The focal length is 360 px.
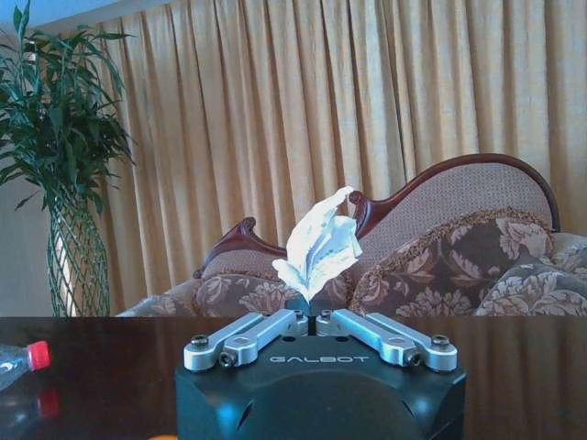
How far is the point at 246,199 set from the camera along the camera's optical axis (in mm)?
2427

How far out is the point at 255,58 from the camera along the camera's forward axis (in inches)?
90.12

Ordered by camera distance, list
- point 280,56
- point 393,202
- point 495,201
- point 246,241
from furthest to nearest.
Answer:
point 280,56, point 246,241, point 393,202, point 495,201

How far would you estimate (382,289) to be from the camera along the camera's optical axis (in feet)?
4.52

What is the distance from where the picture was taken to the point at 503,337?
0.42m

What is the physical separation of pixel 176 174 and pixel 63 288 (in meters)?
1.00

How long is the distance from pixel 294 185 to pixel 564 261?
1.48 meters

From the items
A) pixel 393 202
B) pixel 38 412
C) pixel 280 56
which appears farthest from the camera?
pixel 280 56

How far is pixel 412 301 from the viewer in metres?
1.32

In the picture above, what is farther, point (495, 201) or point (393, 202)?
point (393, 202)

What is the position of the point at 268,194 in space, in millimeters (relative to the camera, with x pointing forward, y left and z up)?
(2381, 137, 179)

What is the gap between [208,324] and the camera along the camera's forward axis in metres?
0.58

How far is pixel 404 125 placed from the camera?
6.844ft

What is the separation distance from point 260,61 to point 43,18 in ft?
4.79

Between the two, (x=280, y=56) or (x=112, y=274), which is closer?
(x=280, y=56)

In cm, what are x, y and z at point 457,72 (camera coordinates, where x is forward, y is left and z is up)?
(200.5, -94.8, 84.1)

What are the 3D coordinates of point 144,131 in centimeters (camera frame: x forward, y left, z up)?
(254.7, 103.1, 64.5)

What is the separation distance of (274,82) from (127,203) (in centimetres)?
137.9

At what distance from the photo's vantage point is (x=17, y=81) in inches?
72.71

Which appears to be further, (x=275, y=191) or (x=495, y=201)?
(x=275, y=191)

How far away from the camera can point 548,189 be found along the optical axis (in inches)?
57.52

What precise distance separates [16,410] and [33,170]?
1.93 meters

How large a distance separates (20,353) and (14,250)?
101.14 inches
